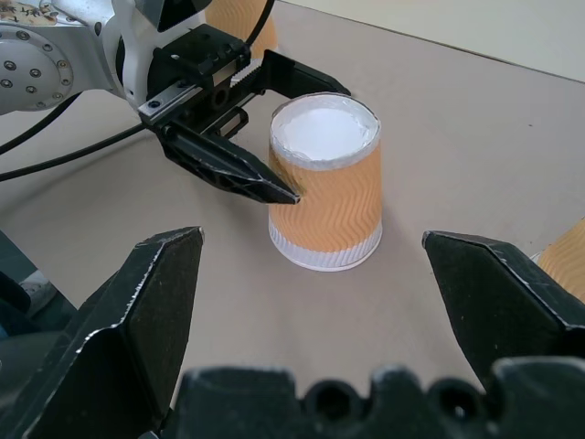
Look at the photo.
### The spot at pixel <486, 230> to the spot at pixel <455, 157>, how far?
[A] 0.068 m
[B] 0.032 m
A

### So which is further, the spot at pixel <360, 280> or the spot at pixel <455, 157>?
[A] the spot at pixel <360, 280>
[B] the spot at pixel <455, 157>
B

### quick q: the spot at pixel <88, 75> under 0.1 m from the cam?
[A] No
[B] Yes
A

### Distance of the spot at pixel <260, 298> from the lens?
[A] 0.434 m
[B] 0.216 m
B

